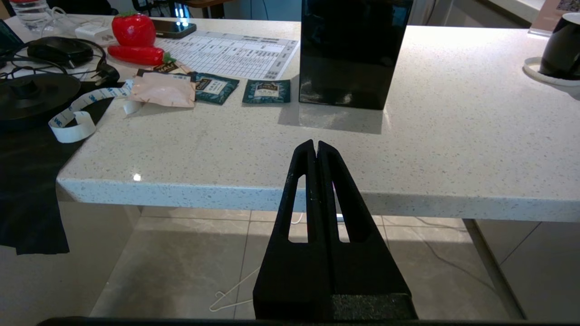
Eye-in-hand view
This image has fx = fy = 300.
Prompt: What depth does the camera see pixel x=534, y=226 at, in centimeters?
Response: 100.6 centimeters

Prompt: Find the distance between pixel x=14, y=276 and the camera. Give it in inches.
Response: 33.4 inches

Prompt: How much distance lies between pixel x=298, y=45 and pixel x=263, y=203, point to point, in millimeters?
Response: 452 millimeters

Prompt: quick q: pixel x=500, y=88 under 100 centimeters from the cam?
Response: Yes

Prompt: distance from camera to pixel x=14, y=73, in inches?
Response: 19.9 inches

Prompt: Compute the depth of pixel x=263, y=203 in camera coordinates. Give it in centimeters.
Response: 34.6 centimeters

